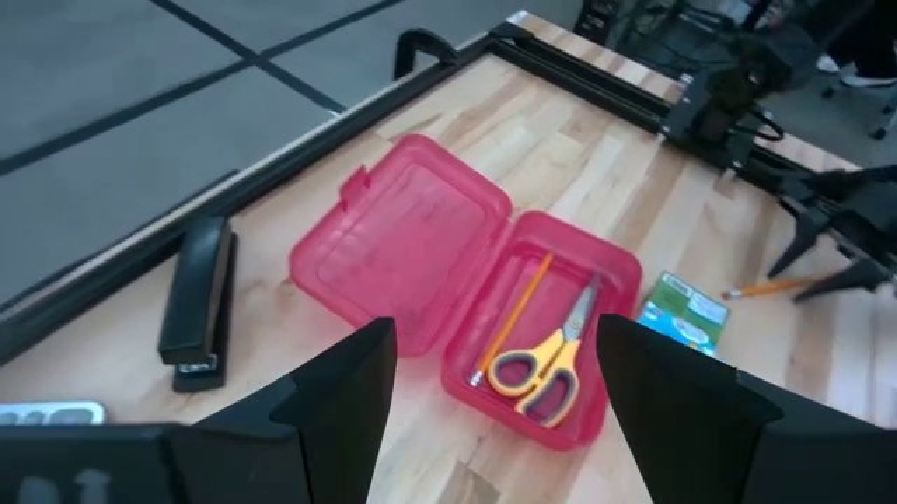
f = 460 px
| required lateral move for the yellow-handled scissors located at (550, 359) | right |
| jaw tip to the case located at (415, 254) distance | 327 mm |
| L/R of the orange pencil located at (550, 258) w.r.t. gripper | right |
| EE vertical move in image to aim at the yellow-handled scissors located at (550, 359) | down |
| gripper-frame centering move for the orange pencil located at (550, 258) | 92 mm to the right and 110 mm down |
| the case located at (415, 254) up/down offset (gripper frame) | 90 mm down |
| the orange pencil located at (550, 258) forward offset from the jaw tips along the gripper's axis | 356 mm |
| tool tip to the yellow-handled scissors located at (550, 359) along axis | 256 mm |
